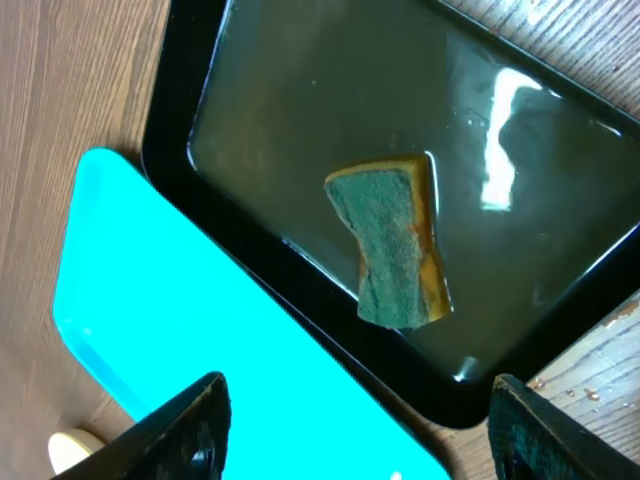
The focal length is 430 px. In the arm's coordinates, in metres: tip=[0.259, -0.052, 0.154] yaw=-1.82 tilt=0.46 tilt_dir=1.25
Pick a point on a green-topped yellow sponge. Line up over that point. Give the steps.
Green-topped yellow sponge: at (378, 191)
Where the gripper would land: (493, 199)
Error right in the image ≈ -0.056 m
Error up in the image ≈ 0.002 m
Image right, in the arm's axes = (cos(yaw), sin(yaw)) = (cos(-1.82), sin(-1.82)) = (-0.247, -0.969)
Image up, in the arm's axes = (-sin(yaw), cos(yaw)) = (0.969, -0.247)
Move = error right * image right + error up * image up = -0.056 * (-0.247, -0.969) + 0.002 * (0.969, -0.247) = (0.016, 0.054) m
Target = tip + move = (0.259, -0.052) + (0.016, 0.054) = (0.275, 0.002) m
Length of the move = sqrt(0.016^2 + 0.054^2) = 0.056 m
Lined up before the move (within 0.02 m)? 0.056 >= 0.02, so no
